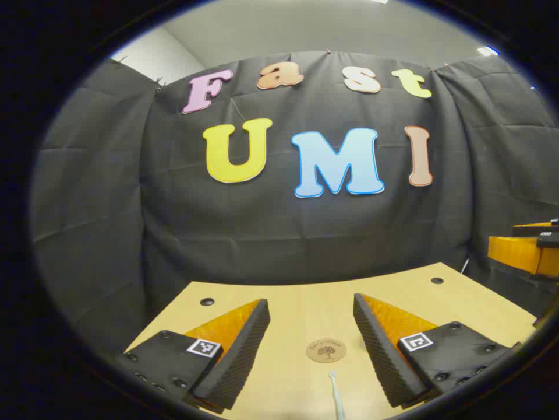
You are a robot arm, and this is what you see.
What's the z-distance of the round brown coaster at <326, 350> from the camera? approximately 32.5 centimetres
How far is the surface at <159, 282> located from the round brown coaster at <326, 350>? approximately 87.8 centimetres
Answer this for the image: the surface at <368, 191> closer to the camera than the surface at <311, 338>? no
Give me the range from the camera to the wooden desktop at <305, 294>. approximately 61.2 centimetres
